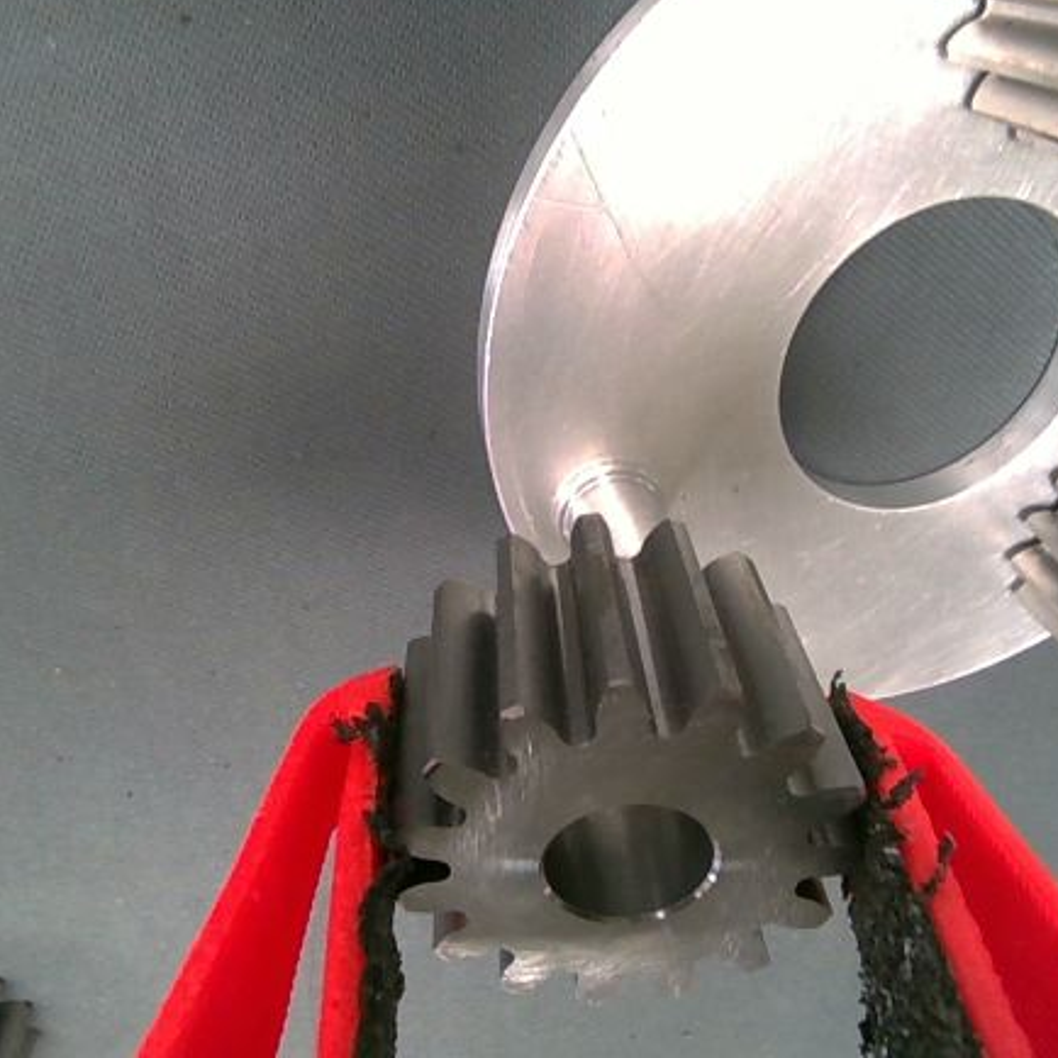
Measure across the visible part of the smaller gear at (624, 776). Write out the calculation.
Real span: about 4.2 cm
Edge pixels: (605, 523), (639, 968)
Span in the image = sqrt((639 - 605)^2 + (968 - 523)^2) = 446 px
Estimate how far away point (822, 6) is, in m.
0.116
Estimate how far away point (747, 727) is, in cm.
7.8
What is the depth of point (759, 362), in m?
0.141
